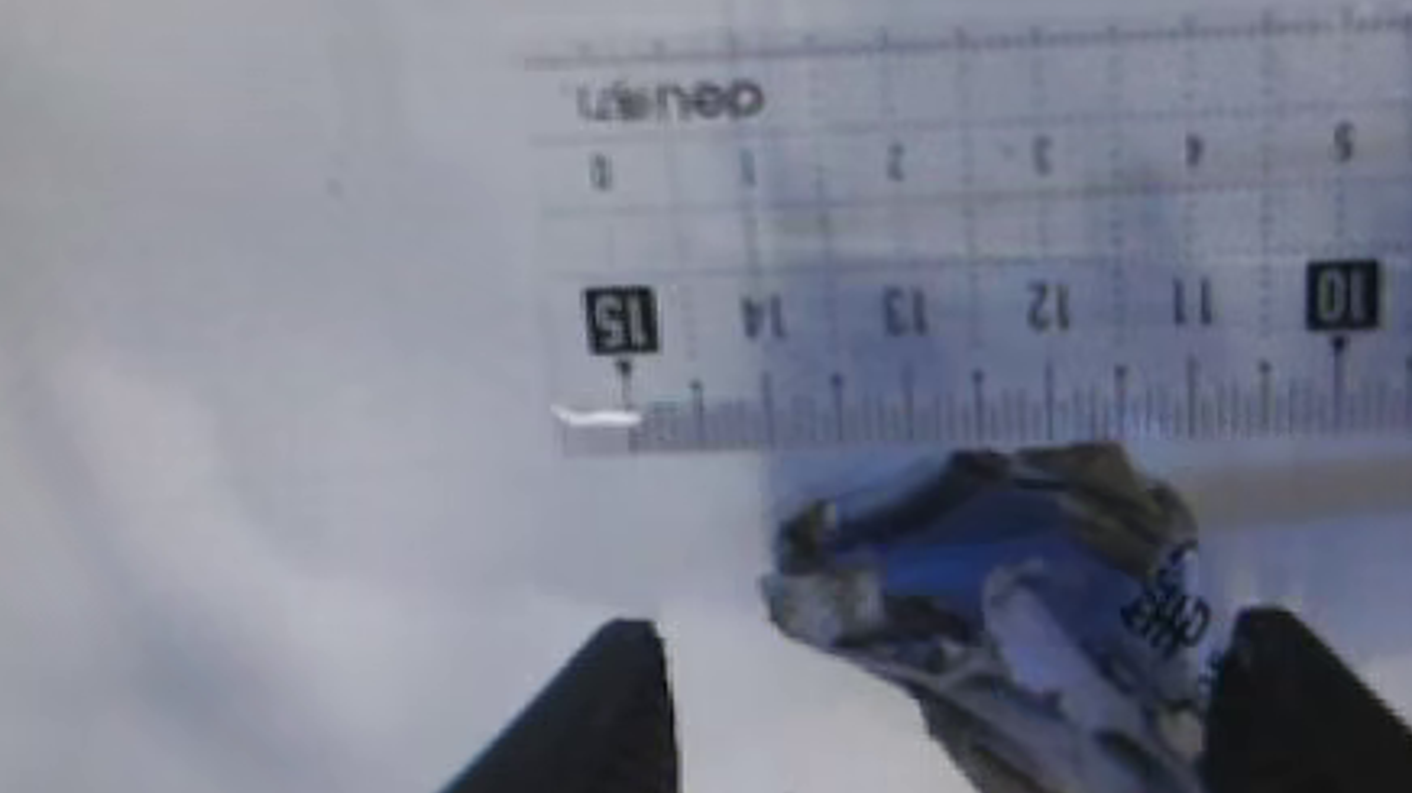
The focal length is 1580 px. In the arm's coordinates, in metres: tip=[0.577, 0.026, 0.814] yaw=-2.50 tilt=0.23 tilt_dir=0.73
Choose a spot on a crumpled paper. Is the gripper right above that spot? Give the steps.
Crumpled paper: pixel (1005, 632)
Spot straight below the gripper: (930, 659)
Gap right in the image ≈ 0.006 m
Gap up in the image ≈ 0.004 m
Image right, in the arm's axes = (cos(yaw), sin(yaw)) = (cos(-2.50), sin(-2.50)) = (-0.801, -0.598)
Image up, in the arm's axes = (-sin(yaw), cos(yaw)) = (0.598, -0.801)
Move = gap right × image right + gap up × image up = 0.006 × (-0.801, -0.598) + 0.004 × (0.598, -0.801) = (-0.002, -0.007) m
Target = tip + move = (0.577, 0.026) + (-0.002, -0.007) = (0.575, 0.019) m
Length of the move = √((-0.002)² + (-0.007)²) = 0.007 m
Lined up (within 0.02 m)? 0.007 < 0.02, so yes
